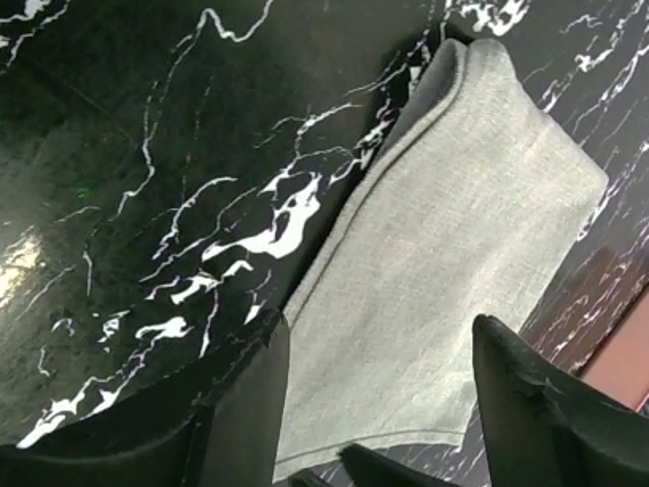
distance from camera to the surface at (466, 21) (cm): 27.4
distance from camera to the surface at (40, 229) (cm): 19.2
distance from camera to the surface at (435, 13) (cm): 25.8
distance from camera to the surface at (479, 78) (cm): 27.0
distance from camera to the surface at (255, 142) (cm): 22.9
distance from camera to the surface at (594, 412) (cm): 8.1
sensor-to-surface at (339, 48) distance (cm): 23.3
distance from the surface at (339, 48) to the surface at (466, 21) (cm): 7.7
